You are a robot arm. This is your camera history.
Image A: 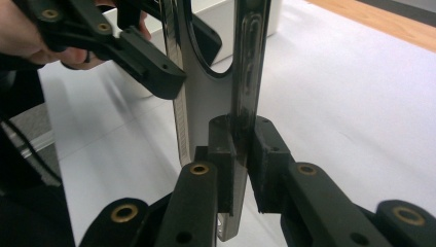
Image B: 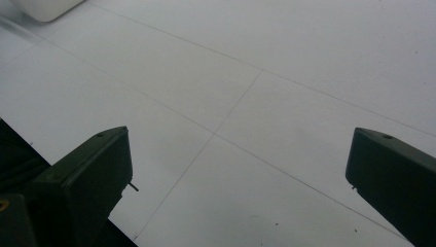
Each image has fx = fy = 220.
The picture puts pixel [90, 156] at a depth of 68mm.
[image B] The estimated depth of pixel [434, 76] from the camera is 216mm.
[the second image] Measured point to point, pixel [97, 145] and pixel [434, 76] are 292mm apart.
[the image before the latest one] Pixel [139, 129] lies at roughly 296mm from the camera.
